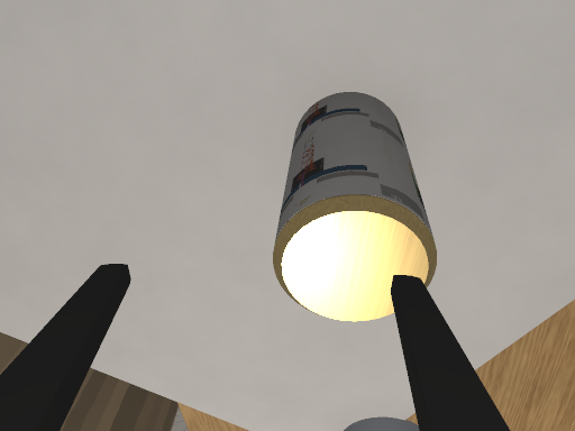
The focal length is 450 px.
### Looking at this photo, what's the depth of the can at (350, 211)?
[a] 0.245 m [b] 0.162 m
[b] 0.162 m

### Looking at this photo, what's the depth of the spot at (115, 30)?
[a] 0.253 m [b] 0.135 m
[a] 0.253 m

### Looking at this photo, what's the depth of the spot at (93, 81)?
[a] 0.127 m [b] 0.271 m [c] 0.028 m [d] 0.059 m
[b] 0.271 m

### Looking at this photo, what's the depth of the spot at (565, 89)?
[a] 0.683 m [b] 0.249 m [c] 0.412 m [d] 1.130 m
[b] 0.249 m

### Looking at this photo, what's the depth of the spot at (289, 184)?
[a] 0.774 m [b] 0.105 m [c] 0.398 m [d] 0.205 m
[d] 0.205 m

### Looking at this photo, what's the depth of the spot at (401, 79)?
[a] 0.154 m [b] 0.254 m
[b] 0.254 m

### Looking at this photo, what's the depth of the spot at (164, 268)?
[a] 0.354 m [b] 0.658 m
[a] 0.354 m

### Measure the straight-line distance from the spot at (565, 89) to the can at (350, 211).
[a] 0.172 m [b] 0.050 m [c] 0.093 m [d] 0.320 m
[a] 0.172 m

